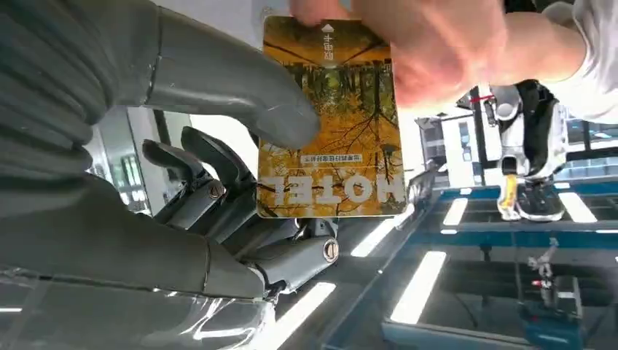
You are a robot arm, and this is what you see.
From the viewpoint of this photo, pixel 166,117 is 10.4 ft away.
